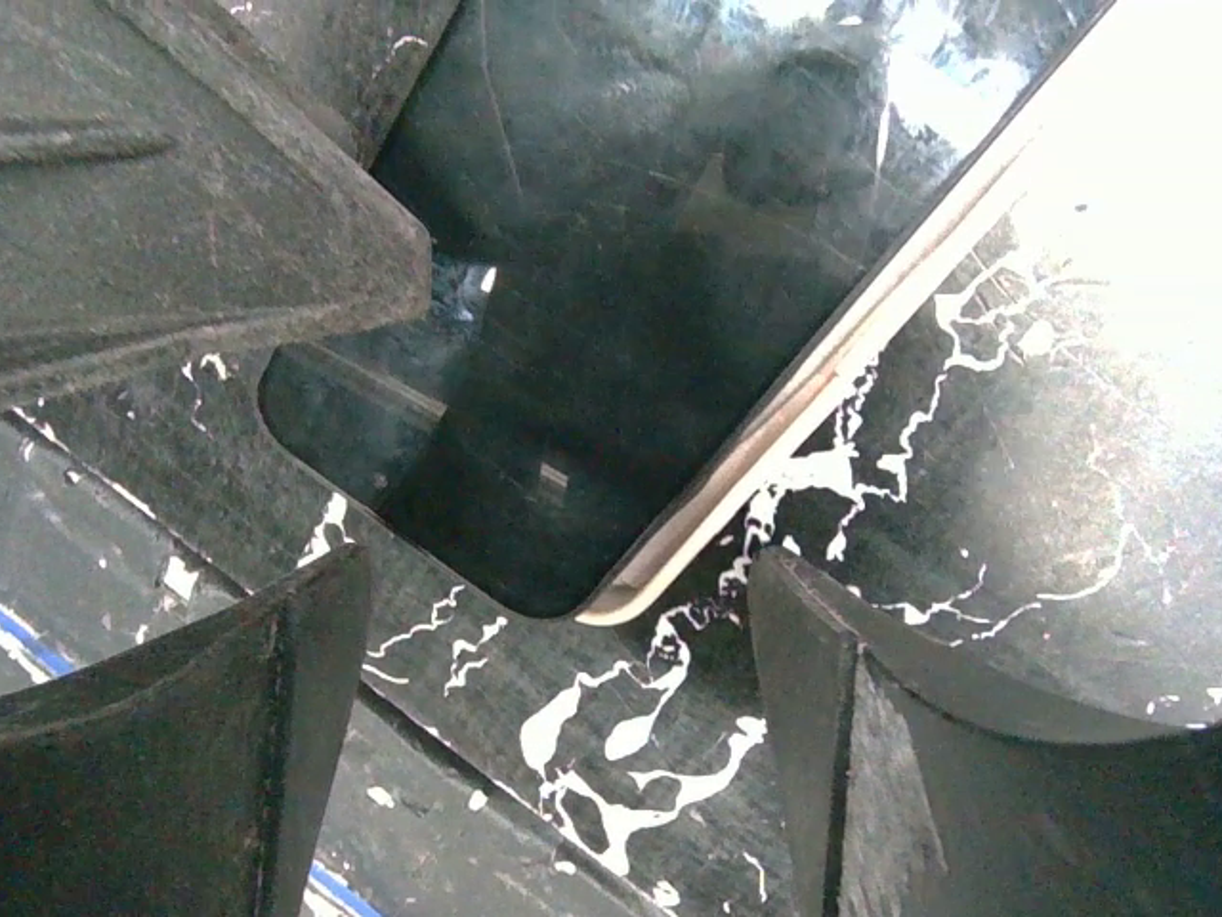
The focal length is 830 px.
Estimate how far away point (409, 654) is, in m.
0.19
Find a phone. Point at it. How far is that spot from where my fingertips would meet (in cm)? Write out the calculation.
Where the fingertips would meet: pixel (557, 565), depth ≈ 14.9 cm
Phone: pixel (703, 201), depth ≈ 13.4 cm
Forward = object depth − fingertip depth = 13.4 − 14.9 = -1.5 cm
Right of the fingertips ≈ 2.5 cm
Down from the fingertips ≈ -6.1 cm
Distance = √(forward² + right² + down²) = √((-1.5)² + 2.5² + (-6.1)²) = 6.8 cm
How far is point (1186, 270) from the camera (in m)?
0.12
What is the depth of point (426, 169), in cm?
14.8
